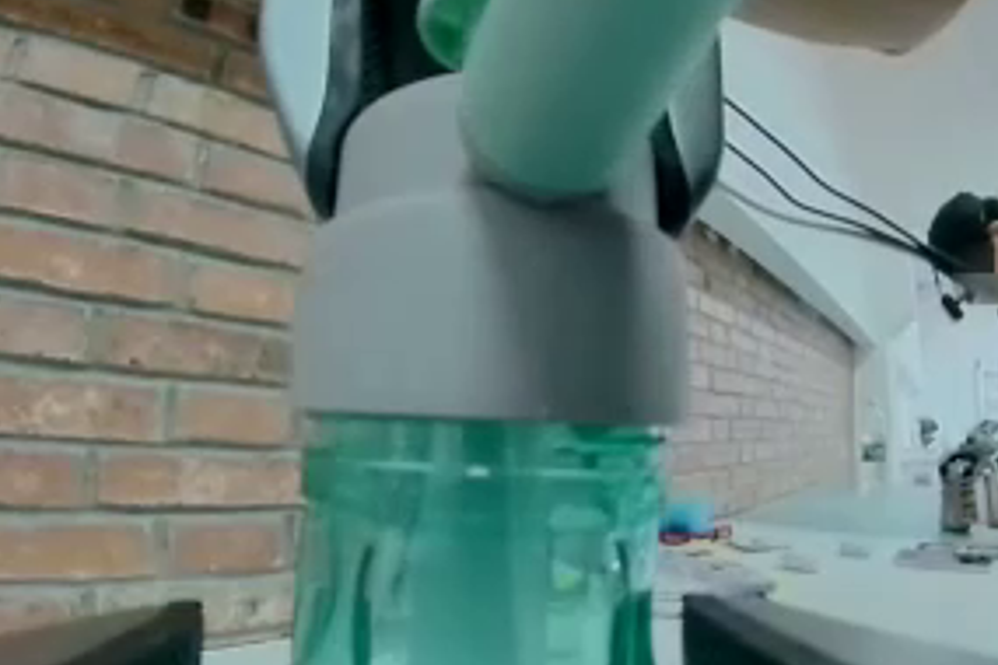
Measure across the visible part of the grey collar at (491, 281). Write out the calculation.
Physical span ≈ 3.1 cm
Opposite edges: (491, 190), (491, 421)
Apparent span = 421 - 190 = 231 px
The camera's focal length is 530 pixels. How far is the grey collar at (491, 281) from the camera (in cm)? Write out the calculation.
Distance from the camera = focal length × physical span / apparent span = 530 × 3.1 / 231 = 7.1 cm
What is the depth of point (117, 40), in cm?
40.5
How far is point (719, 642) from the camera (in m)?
0.071
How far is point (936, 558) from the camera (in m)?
0.647
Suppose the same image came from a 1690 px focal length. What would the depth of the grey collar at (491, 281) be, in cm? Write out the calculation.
Distance from the camera = focal length × physical span / apparent span = 1690 × 3.1 / 231 = 22.7 cm
